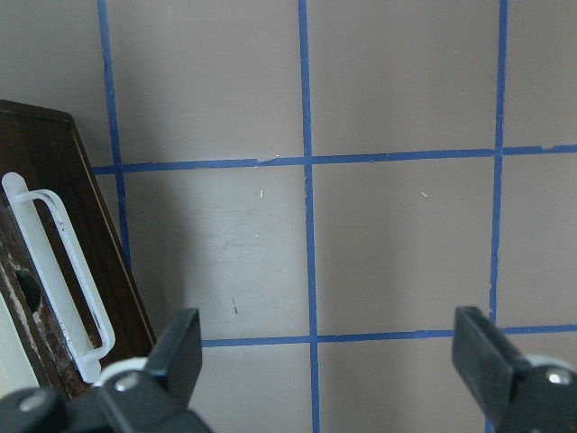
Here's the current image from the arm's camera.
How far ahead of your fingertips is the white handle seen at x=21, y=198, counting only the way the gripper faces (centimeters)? around 20.6 cm
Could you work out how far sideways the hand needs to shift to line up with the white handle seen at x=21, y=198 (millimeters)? left 255 mm
